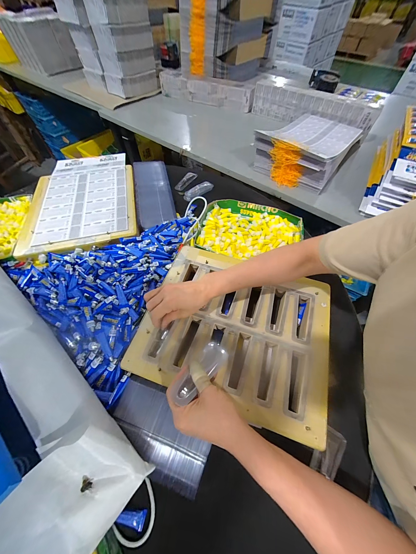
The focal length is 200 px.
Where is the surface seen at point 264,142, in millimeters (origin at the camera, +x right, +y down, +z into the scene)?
(178, -424, 622)

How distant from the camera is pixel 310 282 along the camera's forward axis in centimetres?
42.8

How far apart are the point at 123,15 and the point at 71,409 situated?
1658 mm

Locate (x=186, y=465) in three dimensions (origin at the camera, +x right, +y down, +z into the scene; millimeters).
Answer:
(-32, 285, 298)

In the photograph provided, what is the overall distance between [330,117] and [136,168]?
84.2 cm

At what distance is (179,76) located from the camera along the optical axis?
41.31 inches

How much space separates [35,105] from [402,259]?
2806mm

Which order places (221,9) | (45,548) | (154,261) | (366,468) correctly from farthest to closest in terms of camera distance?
(221,9), (154,261), (366,468), (45,548)

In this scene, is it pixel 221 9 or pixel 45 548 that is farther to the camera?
pixel 221 9

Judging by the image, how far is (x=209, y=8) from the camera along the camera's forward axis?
38.08 inches

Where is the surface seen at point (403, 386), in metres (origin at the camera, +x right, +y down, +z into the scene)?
(0.195, 0.110, 0.197)

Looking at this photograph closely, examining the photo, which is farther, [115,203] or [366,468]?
[115,203]

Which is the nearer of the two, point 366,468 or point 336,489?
point 336,489

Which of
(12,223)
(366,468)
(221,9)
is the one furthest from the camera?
(221,9)

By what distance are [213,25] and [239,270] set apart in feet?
4.72

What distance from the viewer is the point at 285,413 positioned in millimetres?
308

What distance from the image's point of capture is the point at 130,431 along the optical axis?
306 millimetres

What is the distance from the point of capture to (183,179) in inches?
27.56

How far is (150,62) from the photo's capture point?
1138 mm

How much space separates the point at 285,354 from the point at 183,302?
0.675 feet

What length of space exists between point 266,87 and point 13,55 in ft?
6.75

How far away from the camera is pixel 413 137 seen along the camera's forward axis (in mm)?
559

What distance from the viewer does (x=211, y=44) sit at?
1.06 m
